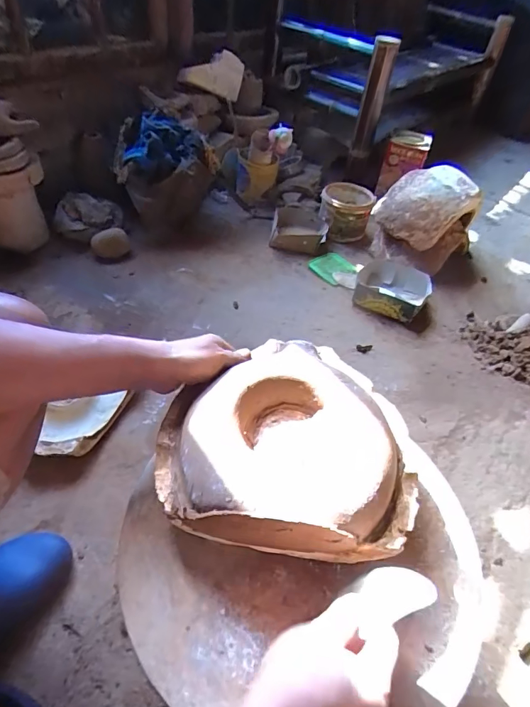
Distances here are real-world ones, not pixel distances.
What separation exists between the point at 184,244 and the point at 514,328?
0.992 meters

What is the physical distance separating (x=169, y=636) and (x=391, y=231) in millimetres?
1241

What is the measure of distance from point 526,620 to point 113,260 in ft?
4.185

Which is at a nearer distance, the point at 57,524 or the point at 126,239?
the point at 57,524

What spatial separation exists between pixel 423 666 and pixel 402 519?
13.6cm

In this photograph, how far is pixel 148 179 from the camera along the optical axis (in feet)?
4.143

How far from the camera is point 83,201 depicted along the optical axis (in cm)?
126.5

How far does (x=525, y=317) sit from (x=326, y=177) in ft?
3.783

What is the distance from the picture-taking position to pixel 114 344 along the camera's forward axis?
0.445 m

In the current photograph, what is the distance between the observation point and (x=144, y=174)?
125.3 centimetres

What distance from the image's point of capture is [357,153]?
5.602 ft

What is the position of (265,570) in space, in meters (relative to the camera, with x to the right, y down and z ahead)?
(0.000, 0.233, 0.446)

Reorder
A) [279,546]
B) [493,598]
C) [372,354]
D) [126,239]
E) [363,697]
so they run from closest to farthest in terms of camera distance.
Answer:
1. [363,697]
2. [279,546]
3. [493,598]
4. [372,354]
5. [126,239]

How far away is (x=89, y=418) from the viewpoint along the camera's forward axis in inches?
33.35

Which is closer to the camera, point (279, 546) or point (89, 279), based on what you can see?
point (279, 546)

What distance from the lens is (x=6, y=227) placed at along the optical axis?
1133 mm

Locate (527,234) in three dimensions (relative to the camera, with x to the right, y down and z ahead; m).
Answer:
(1.066, -0.483, 1.698)

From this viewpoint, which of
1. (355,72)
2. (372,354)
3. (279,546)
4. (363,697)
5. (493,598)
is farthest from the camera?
(355,72)

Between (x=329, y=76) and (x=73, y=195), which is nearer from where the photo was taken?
(x=73, y=195)

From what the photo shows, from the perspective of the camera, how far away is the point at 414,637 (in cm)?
41.7

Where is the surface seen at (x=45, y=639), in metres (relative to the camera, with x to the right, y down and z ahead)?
(-0.322, 0.420, 0.611)

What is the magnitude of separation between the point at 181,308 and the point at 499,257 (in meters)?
1.127

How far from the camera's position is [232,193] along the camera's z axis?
149.9cm
